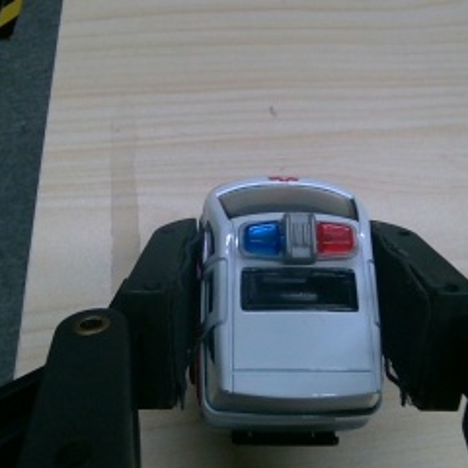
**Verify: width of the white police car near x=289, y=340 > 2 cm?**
yes

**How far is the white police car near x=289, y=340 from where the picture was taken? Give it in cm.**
It's about 7.9 cm away.

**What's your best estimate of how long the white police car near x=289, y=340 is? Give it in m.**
I'd guess 0.053 m.

